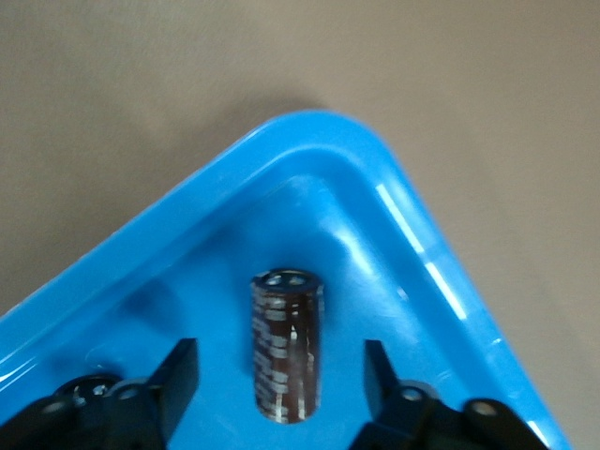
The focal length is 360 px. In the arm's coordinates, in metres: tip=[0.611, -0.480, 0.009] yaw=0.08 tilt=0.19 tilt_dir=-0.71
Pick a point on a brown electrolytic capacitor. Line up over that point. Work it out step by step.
Brown electrolytic capacitor: at (287, 348)
Where the gripper would land: (280, 366)
Offset right in the picture ≈ 0.002 m
Offset up in the picture ≈ 0.018 m
Picture right, in the arm's axes = (cos(yaw), sin(yaw)) = (cos(0.08), sin(0.08)) = (0.997, 0.080)
Picture up, in the arm's axes = (-sin(yaw), cos(yaw)) = (-0.080, 0.997)
Move = offset right × picture right + offset up × picture up = 0.002 × (0.997, 0.080) + 0.018 × (-0.080, 0.997) = (0.001, 0.018) m
Target = tip + move = (0.611, -0.480) + (0.001, 0.018) = (0.612, -0.462) m
Length of the move = √(0.001² + 0.018²) = 0.018 m
Lined up before moving (within 0.02 m)? 0.018 < 0.02, so yes
